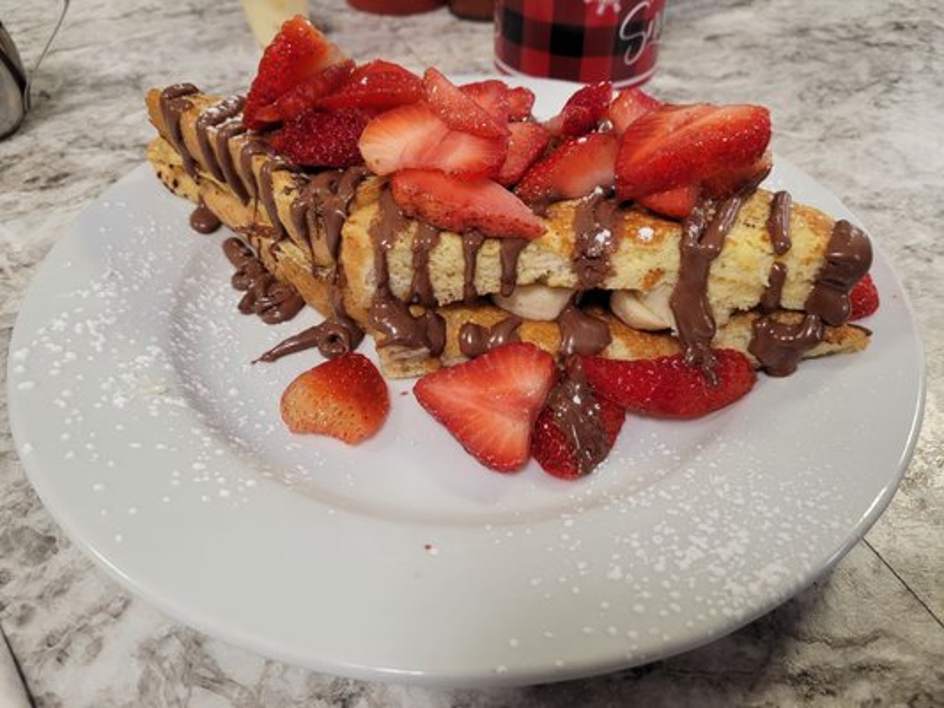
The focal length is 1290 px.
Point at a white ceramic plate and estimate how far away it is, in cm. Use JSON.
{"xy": [413, 494], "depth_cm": 37.8}
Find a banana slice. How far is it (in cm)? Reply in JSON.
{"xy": [535, 301], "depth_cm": 41.9}
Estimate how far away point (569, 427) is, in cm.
38.7
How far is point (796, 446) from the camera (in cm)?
37.3
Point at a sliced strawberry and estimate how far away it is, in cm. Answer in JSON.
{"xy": [670, 383], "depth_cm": 39.2}
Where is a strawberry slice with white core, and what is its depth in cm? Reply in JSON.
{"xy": [464, 204], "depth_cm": 39.1}
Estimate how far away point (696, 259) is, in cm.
39.5
